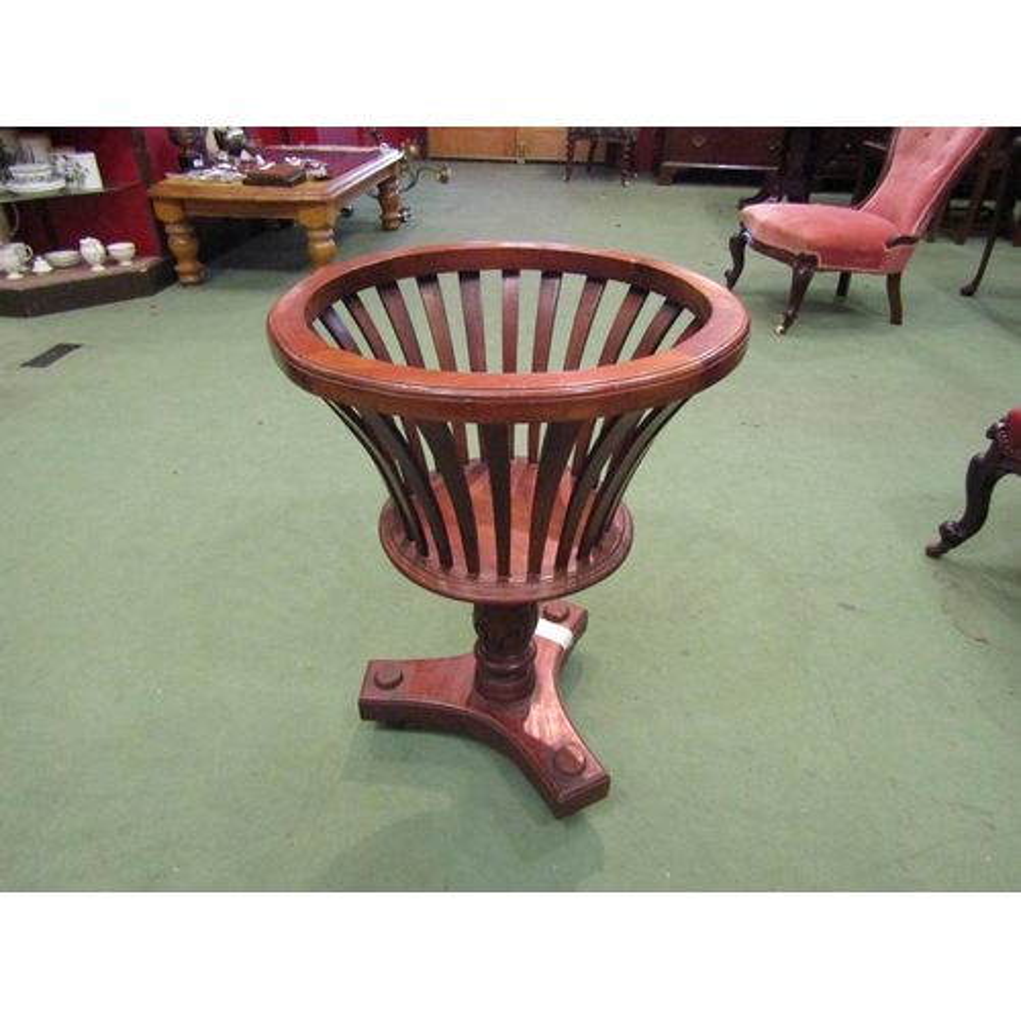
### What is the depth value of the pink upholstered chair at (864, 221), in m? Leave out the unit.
2.63

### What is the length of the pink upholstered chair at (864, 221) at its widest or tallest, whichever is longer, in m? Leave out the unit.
0.88

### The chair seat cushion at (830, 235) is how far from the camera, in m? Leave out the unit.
2.59

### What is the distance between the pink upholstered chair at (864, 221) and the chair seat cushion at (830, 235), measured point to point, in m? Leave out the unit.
0.13

